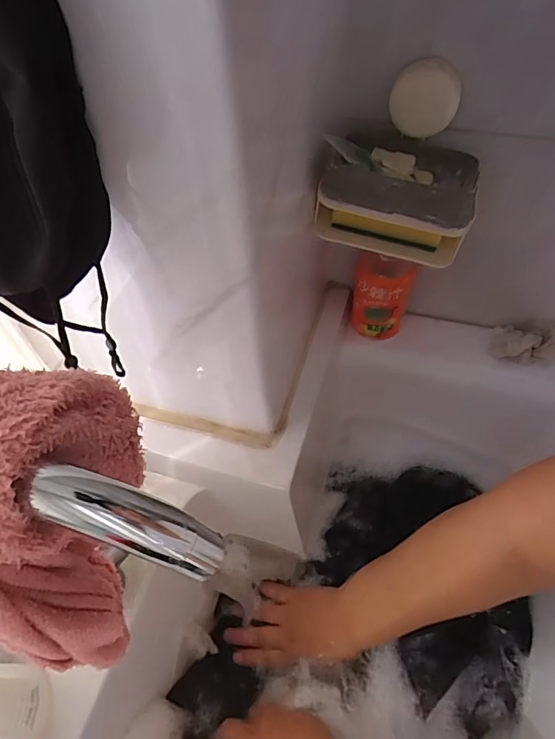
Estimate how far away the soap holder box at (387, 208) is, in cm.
40.8
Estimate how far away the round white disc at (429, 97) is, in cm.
37.7
